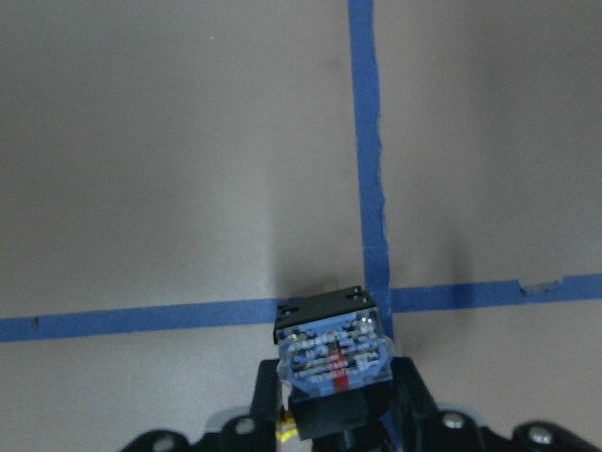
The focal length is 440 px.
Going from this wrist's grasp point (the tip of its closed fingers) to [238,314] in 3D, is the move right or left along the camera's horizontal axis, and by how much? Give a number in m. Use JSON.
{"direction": "left", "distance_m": 0.037}

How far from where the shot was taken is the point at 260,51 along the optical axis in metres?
0.163

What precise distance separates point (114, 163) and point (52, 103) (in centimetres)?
3.3

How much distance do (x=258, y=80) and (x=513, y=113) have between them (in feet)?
0.314

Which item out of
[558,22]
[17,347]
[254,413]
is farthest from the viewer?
[17,347]

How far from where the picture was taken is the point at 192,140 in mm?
168

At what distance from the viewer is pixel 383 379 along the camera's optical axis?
136 millimetres

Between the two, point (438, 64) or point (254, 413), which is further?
point (438, 64)

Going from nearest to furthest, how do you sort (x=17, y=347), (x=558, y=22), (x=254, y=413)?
(x=254, y=413)
(x=558, y=22)
(x=17, y=347)

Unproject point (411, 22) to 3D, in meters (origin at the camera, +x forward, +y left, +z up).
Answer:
(0.160, -0.040, 0.075)

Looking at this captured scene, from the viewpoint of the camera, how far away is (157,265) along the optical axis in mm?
173

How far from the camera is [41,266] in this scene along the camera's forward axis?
0.175 m

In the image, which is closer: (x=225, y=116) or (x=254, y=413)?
(x=254, y=413)

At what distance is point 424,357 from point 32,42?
0.195m

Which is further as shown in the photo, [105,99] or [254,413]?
[105,99]

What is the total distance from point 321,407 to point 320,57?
0.401 ft

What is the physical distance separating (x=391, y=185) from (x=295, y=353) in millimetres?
72

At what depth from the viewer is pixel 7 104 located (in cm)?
17.0

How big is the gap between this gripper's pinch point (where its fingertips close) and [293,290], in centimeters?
3.8

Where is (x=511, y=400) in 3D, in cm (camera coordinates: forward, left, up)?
(17.2, -8.2, -6.8)

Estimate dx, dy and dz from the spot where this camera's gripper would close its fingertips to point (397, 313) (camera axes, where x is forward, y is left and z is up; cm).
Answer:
(1.0, -2.5, 2.4)

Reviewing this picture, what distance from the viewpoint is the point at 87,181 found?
0.561 ft

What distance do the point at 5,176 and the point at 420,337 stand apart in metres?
0.176

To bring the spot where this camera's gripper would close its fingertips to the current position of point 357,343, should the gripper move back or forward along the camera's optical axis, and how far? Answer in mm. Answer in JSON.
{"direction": "back", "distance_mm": 24}

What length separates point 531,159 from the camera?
163mm

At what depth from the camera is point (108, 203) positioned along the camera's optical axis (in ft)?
0.562

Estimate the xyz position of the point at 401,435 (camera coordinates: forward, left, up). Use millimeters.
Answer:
(145, -33, -69)
